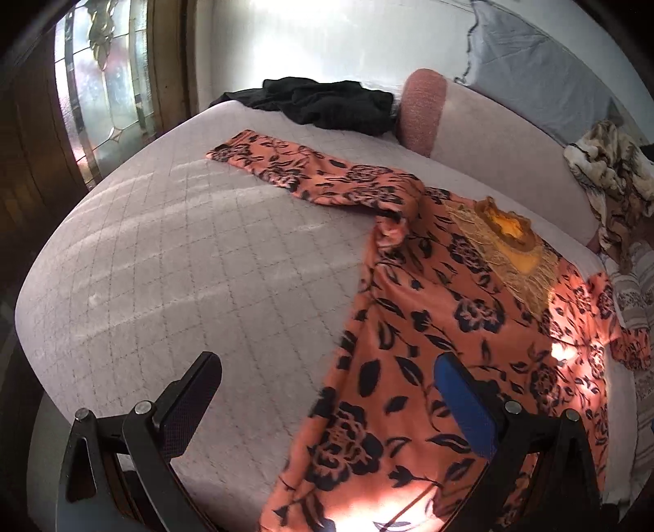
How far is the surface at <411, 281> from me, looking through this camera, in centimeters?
roughly 24 cm
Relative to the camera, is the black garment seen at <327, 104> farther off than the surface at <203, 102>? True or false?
false
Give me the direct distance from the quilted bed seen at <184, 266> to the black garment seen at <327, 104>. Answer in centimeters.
roughly 44 cm
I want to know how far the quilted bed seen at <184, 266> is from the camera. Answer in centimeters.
roughly 23 cm
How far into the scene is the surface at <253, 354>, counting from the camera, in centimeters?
roughly 19 cm
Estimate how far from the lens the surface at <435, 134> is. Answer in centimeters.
roughly 49 cm
